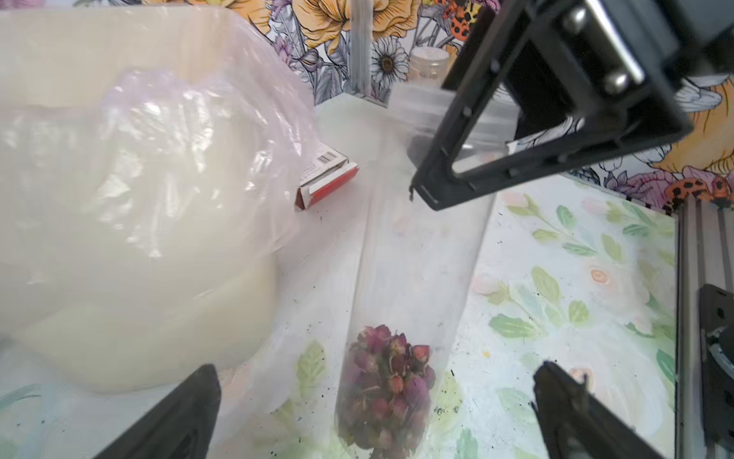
Guess how far the surface at [185, 210] is from the lens. In cm, please. Roughly is fine. Answer: Approx. 15 cm.
camera to the surface at [115, 446] distance pls
In cm, please. Roughly is fine. Answer: Approx. 7 cm.
For this image, determine the depth of the surface at [301, 33]. In cm, please. Roughly is fine. Answer: Approx. 66 cm.
Depth comparison between the surface at [606, 129] and the surface at [103, 265]: which is farther? Answer: The surface at [103, 265].
How far away from the viewer does the surface at [604, 134] sit in cm? Roughly is fine. Answer: Approx. 9 cm.
Now find how far the surface at [606, 129] is from the surface at [115, 446]. In cm, please. Roughly is fine. Answer: Approx. 15 cm.
depth from camera for the surface at [100, 206]
In cm, please. Roughly is fine. Answer: Approx. 14 cm.
